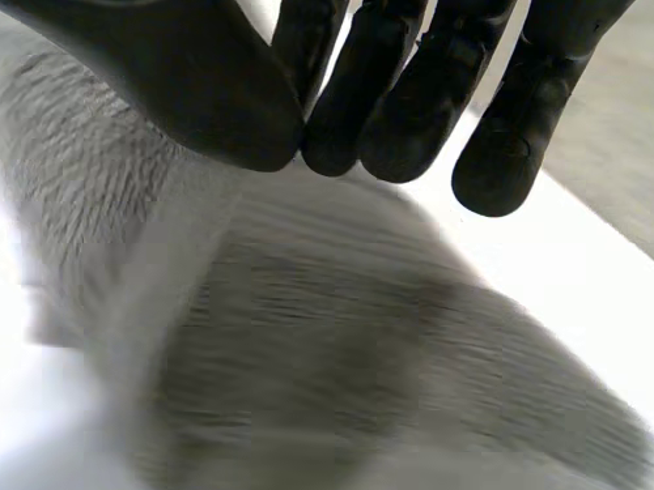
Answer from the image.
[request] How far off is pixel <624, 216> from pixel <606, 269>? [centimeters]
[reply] 15.2 cm.
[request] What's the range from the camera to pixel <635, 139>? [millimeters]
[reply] 541 mm.
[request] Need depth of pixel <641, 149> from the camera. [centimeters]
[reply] 54.1 cm.
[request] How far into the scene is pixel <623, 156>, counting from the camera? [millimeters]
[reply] 552 mm.
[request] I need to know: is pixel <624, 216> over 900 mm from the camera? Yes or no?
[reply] No.
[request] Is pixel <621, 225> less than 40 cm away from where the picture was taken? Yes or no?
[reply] No.
